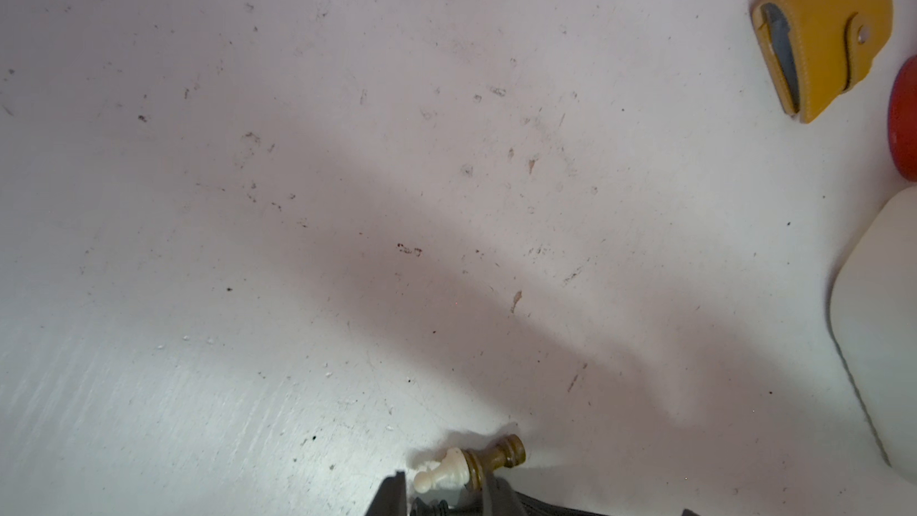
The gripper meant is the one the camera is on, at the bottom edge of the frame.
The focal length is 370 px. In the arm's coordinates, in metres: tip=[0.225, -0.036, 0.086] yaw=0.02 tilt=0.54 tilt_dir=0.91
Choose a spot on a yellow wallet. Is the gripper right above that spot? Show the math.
Yellow wallet: pixel (822, 17)
Going straight down, the gripper lands at: (381, 400)
Gap right in the picture ≈ 0.263 m
Gap up in the picture ≈ 0.194 m
Picture right, in the arm's axes = (cos(yaw), sin(yaw)) = (cos(0.02), sin(0.02)) = (1.000, 0.020)
Picture up, in the arm's axes = (-sin(yaw), cos(yaw)) = (-0.020, 1.000)
Move = gap right × picture right + gap up × picture up = 0.263 × (1.000, 0.020) + 0.194 × (-0.020, 1.000) = (0.259, 0.199) m
Target = tip + move = (0.225, -0.036) + (0.259, 0.199) = (0.484, 0.163) m
Length of the move = √(0.259² + 0.199²) = 0.327 m
Lined up (within 0.02 m)? 0.327 ≥ 0.02, so no
